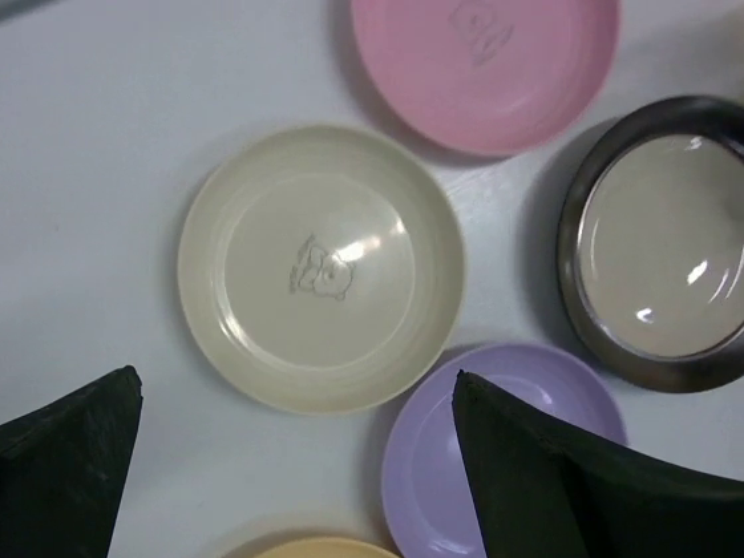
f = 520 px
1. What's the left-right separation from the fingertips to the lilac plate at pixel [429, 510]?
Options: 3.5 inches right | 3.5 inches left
3.5 inches right
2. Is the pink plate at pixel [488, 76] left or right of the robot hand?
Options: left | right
right
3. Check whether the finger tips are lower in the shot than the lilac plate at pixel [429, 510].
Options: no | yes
no
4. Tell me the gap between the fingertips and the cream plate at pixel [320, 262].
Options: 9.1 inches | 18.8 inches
9.1 inches
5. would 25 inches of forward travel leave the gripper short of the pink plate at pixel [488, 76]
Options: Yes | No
No
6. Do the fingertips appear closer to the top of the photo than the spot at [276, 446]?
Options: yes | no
yes
